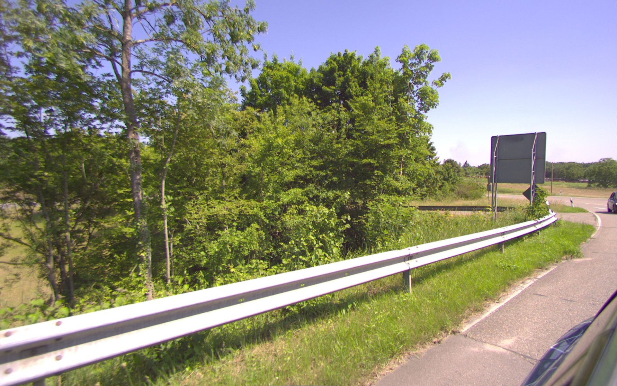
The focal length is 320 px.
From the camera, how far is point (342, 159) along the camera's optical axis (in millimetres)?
13521

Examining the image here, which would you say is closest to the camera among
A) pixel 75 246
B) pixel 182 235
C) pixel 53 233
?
pixel 53 233

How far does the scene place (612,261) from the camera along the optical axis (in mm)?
6790

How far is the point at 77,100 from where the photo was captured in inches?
304

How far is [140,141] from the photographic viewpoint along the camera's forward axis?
636 centimetres

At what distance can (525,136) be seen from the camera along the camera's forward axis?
43.7 feet

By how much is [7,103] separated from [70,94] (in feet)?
4.34

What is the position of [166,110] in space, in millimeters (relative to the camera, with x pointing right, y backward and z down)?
(-3503, -8132, -1936)

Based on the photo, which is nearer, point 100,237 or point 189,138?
point 100,237

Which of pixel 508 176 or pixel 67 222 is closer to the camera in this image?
pixel 67 222

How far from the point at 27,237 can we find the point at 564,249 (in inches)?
509

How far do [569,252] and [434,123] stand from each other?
8521 millimetres

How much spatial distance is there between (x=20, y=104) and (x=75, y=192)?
3298 mm

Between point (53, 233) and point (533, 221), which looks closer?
point (53, 233)

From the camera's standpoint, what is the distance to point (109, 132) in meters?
7.30

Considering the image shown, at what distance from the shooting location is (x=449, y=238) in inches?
250

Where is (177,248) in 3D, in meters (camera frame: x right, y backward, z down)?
(-3.98, -10.03, 1.78)

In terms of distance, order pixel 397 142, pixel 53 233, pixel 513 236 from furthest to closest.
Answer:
pixel 397 142 > pixel 53 233 > pixel 513 236

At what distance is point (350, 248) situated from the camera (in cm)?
1597

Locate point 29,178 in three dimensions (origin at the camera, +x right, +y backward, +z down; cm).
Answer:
(-692, -803, -27)

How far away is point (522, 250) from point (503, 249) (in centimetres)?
40

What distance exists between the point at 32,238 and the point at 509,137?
664 inches

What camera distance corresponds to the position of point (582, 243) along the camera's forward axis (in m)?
8.97
